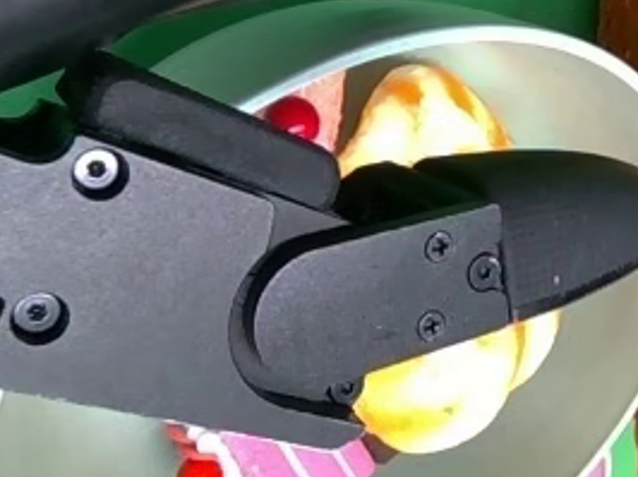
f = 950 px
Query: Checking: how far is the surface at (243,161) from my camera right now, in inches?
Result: 4.2 inches.
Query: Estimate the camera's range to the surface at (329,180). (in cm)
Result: 11.2 centimeters.
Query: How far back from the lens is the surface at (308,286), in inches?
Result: 4.3 inches.
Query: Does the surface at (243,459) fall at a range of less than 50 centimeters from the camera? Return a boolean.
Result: True
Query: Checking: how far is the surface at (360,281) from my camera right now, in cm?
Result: 11.1 centimeters.
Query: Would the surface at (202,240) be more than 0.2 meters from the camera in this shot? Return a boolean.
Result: False
